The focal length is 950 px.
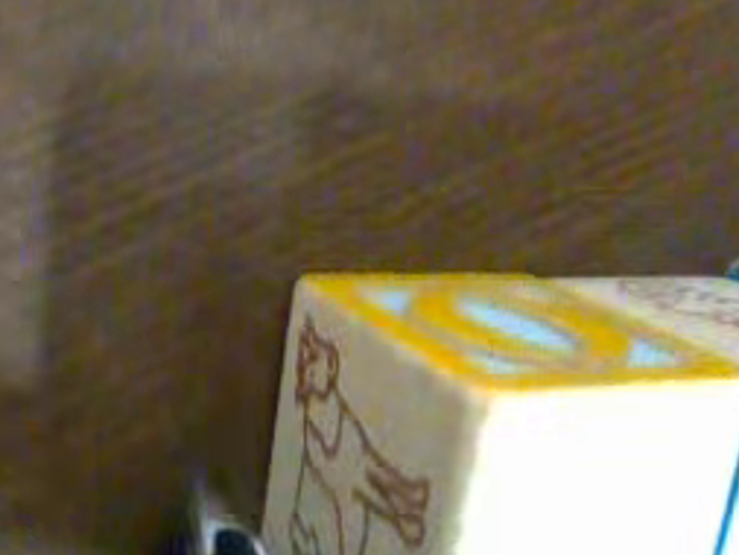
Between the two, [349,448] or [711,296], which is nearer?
[349,448]

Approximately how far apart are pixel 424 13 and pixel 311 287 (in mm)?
29

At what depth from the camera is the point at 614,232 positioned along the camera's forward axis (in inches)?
4.59

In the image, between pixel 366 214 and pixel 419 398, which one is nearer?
pixel 419 398

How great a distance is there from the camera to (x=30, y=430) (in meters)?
0.085

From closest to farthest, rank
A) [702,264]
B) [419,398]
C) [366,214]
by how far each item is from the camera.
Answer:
[419,398], [366,214], [702,264]

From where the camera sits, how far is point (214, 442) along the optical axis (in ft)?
0.316

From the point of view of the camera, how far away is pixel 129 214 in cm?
8.5

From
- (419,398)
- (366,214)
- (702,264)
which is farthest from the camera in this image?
(702,264)

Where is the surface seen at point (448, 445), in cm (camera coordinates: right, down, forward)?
(0.6, 1.3, 7.4)

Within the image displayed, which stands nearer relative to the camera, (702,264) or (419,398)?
(419,398)

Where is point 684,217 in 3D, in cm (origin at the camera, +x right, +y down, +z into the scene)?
(3.7, -0.7, 12.2)

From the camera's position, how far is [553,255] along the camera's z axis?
0.113m

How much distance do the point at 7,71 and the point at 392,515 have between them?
0.160 feet

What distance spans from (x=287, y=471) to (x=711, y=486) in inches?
1.47

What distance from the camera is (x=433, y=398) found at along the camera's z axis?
0.076 meters

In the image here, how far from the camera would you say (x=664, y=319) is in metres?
0.099

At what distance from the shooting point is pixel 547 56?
0.104 meters

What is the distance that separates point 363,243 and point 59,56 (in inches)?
1.44

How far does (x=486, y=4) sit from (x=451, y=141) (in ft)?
0.047

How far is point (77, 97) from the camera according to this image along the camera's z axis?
0.079 meters

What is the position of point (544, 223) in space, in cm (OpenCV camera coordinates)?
(1.9, -0.6, 11.1)
